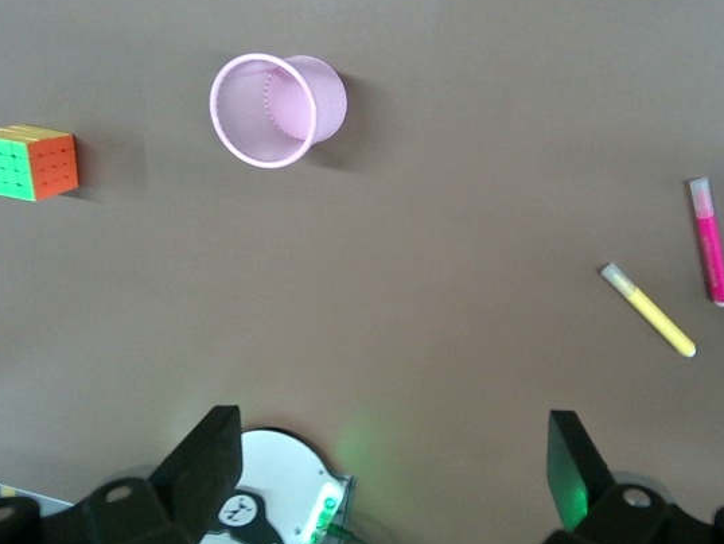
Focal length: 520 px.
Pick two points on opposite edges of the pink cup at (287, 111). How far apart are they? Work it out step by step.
True size ~ 11.7 cm
Edges: (210, 111), (345, 111)
Size in the image = 345 - 210 = 135 px
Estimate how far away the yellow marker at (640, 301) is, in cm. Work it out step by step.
True size ~ 13.3 cm
Edges: (605, 266), (694, 355)
Size in the image = sqrt((694 - 605)**2 + (355 - 266)**2) = 126 px
Distance = focal length * true size / size in the image = 520 * 13.3 / 126 = 54.9 cm
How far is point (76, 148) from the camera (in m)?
0.559
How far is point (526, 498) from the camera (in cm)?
64.5
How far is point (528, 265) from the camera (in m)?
0.533
